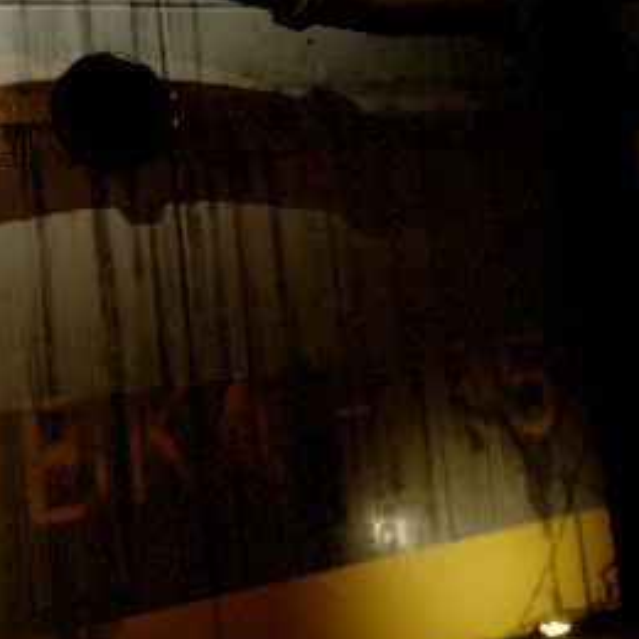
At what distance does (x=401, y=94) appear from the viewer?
621 centimetres

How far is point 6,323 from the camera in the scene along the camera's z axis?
189 inches

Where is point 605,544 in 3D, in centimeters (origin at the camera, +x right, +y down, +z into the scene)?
(213, 167, 724)

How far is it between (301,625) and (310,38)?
418cm

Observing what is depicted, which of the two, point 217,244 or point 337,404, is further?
point 337,404

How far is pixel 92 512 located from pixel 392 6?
3703 millimetres

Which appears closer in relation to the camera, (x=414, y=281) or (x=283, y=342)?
(x=283, y=342)

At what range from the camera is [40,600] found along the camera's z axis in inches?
197

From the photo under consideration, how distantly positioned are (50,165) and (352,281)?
7.85ft

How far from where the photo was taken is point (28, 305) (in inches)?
191

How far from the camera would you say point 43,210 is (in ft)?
16.0

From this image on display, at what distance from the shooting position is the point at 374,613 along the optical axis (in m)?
6.19

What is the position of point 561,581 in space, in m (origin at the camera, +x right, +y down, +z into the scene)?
(1.73, 1.91, 7.02)

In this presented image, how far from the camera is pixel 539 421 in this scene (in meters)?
6.91

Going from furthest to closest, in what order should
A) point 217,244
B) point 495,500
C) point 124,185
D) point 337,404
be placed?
point 495,500 → point 337,404 → point 217,244 → point 124,185

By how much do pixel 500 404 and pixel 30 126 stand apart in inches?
164

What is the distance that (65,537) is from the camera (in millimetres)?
5050

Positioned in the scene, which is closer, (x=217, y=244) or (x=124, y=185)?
(x=124, y=185)

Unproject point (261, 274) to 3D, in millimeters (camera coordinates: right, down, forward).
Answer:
(-444, -352, 5670)

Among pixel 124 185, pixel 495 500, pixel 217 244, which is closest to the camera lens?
pixel 124 185

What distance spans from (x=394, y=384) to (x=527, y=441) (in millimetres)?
1269

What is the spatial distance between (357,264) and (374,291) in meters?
0.24

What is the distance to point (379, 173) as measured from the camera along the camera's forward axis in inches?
241
